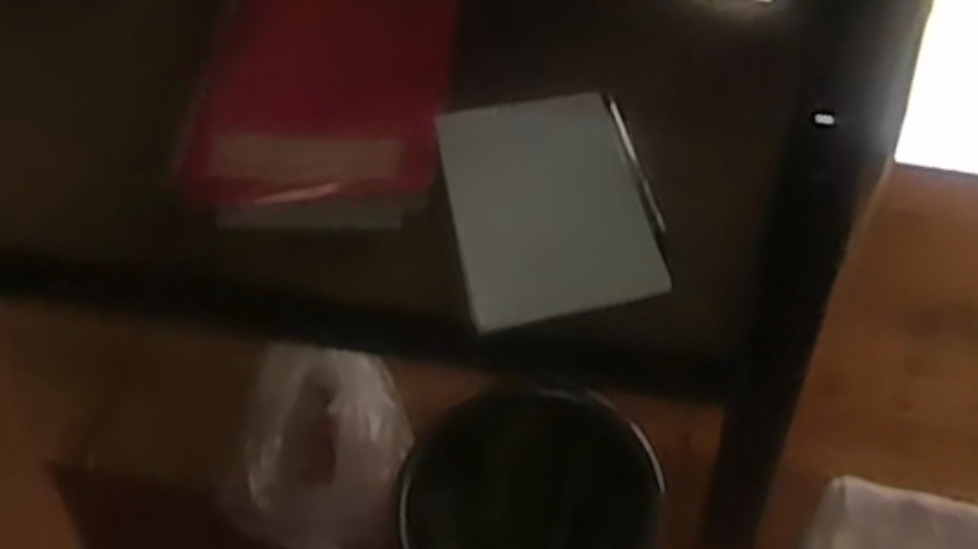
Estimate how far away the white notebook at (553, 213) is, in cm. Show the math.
Edges: (532, 100), (575, 315)
Real size across the line of sight ~ 12.3 cm
Size in the image = sqrt((575 - 532)**2 + (315 - 100)**2) = 219 px
Focal length ~ 1050 px
Depth = focal length * real size / size in the image = 1050 * 12.3 / 219 = 59.0 cm
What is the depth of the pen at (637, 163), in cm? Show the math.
Edges: (608, 94), (665, 245)
Real size across the line of sight ~ 9.6 cm
Size in the image = sqrt((665 - 608)**2 + (245 - 94)**2) = 161 px
Depth = focal length * real size / size in the image = 1050 * 9.6 / 161 = 62.6 cm
